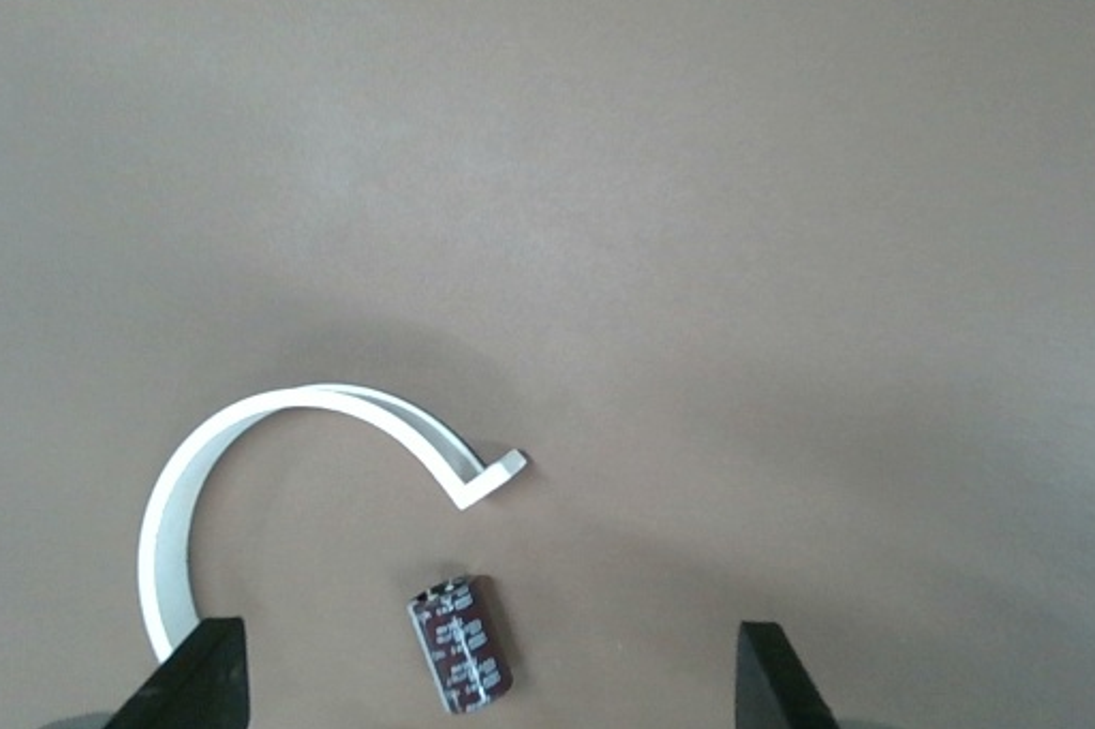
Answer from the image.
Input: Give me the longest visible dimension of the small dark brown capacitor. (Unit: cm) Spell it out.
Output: five centimetres
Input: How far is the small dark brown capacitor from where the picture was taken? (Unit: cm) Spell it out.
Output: thirty-three centimetres
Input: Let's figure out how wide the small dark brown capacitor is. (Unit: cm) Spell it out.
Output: three centimetres
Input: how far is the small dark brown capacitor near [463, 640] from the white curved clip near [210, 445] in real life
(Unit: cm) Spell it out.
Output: fourteen centimetres
